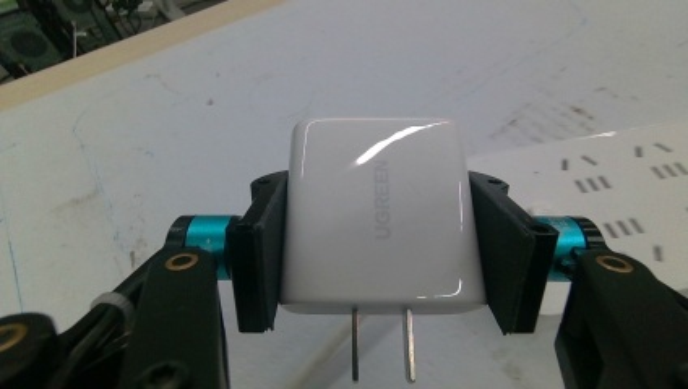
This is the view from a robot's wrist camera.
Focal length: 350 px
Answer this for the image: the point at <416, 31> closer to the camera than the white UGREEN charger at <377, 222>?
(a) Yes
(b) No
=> (b) No
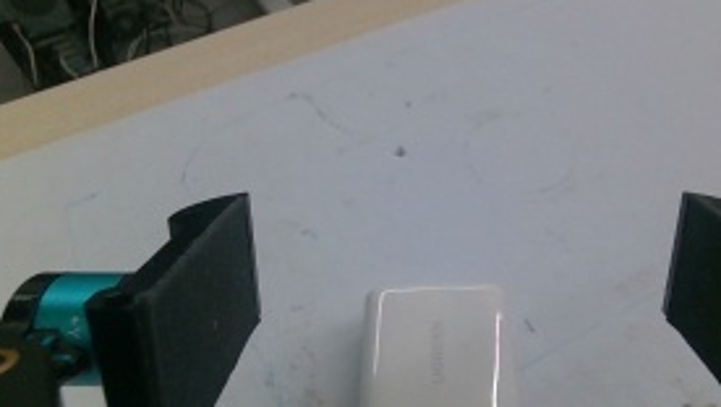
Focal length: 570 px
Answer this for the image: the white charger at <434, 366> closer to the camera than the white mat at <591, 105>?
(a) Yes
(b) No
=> (a) Yes
